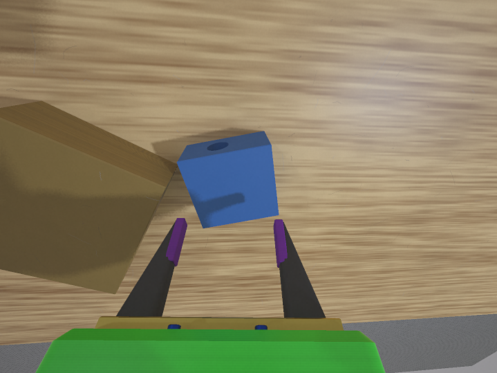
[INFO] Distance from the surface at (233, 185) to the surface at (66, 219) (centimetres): 12.7
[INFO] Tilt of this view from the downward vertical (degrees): 32
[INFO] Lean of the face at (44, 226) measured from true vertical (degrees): 90
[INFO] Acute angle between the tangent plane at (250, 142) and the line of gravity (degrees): 0
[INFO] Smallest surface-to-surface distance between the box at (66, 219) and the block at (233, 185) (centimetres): 1.2
